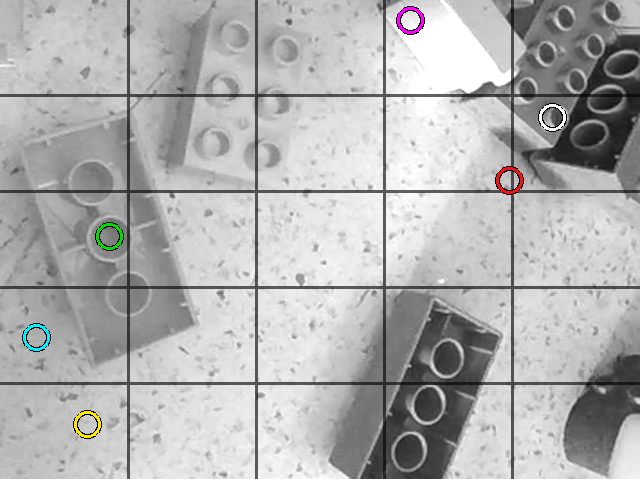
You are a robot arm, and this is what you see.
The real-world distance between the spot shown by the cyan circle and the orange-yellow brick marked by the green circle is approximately 4 cm.
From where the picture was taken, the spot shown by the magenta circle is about 24 cm away.
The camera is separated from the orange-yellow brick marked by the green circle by 19 cm.
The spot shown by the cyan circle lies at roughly 20 cm from the camera.
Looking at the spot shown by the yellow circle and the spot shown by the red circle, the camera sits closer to the spot shown by the yellow circle.
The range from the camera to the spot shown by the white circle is 25 cm.
